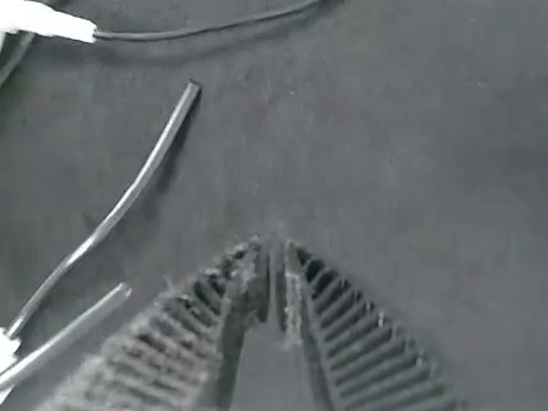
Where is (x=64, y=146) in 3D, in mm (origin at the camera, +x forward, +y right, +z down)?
(244, -86, -24)

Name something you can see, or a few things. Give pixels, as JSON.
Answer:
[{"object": "thin black wire", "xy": [240, 23]}]

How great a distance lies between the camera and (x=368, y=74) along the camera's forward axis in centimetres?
23.7

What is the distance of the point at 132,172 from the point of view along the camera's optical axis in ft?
0.801

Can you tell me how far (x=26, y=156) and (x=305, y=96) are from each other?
11.7 centimetres

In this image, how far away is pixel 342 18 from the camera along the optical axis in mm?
234

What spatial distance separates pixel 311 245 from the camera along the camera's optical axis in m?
0.245

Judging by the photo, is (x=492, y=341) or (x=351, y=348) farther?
(x=492, y=341)

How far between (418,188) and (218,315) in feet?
0.505

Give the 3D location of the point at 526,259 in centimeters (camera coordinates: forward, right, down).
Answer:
(24.3, 10.7, 2.3)

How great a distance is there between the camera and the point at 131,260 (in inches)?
9.76

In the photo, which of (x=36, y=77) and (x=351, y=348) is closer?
(x=351, y=348)

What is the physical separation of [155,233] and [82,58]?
77mm

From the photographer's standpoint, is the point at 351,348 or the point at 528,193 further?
the point at 528,193

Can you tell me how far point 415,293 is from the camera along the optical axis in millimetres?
246

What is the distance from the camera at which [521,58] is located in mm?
234

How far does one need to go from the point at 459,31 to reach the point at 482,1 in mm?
15

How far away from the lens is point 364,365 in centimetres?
9.4
